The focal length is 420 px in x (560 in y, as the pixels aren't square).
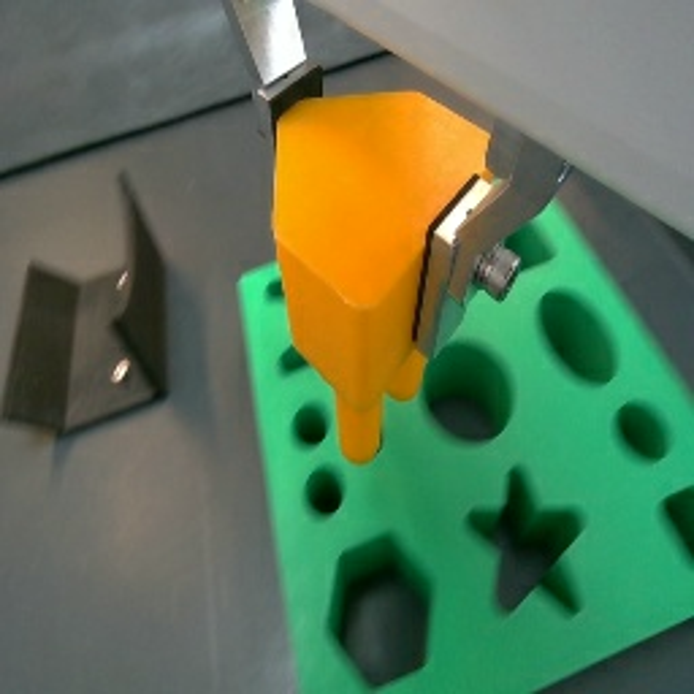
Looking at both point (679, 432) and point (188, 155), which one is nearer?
point (679, 432)

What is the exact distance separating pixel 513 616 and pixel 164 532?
0.701 feet

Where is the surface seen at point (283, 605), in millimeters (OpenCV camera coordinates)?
(-33, 116, 251)

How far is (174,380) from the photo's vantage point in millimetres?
331

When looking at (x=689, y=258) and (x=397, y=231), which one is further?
(x=689, y=258)

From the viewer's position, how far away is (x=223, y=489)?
0.287m

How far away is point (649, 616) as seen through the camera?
7.33 inches

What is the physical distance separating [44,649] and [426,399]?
0.265m

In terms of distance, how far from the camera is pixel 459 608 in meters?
0.196

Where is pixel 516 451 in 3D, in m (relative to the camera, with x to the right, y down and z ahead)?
(0.095, 0.042, 0.226)

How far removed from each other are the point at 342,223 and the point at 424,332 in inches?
1.46

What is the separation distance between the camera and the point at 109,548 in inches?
10.90

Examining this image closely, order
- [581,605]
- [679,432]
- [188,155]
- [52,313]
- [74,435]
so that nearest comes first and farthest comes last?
[581,605] < [679,432] < [74,435] < [52,313] < [188,155]

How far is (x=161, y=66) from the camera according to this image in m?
0.483

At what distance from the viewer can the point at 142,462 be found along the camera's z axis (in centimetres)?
30.3

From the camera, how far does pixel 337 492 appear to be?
0.820 feet

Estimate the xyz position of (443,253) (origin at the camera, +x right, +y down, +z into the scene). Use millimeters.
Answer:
(28, -19, 115)

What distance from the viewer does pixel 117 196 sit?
0.444 meters

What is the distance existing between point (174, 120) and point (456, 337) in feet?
1.329

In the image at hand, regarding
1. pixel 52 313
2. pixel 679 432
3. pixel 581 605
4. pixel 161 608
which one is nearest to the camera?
pixel 581 605

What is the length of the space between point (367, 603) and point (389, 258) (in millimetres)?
186

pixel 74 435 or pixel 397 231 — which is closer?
pixel 397 231

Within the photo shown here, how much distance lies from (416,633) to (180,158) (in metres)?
0.417
